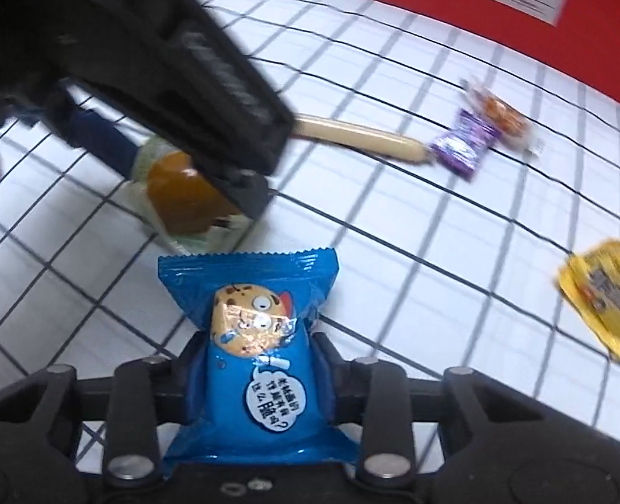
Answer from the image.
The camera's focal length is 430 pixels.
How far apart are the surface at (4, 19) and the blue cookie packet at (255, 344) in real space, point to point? 0.109 m.
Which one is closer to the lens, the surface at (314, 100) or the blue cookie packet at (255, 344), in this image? The blue cookie packet at (255, 344).
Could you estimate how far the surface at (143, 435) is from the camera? 0.063 m.
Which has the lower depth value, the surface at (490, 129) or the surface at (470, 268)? The surface at (470, 268).
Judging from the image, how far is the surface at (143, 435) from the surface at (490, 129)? 0.242 m.
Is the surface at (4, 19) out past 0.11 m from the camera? No.
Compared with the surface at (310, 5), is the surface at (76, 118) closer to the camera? Yes.
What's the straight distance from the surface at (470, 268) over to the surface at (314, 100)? 0.134 m.
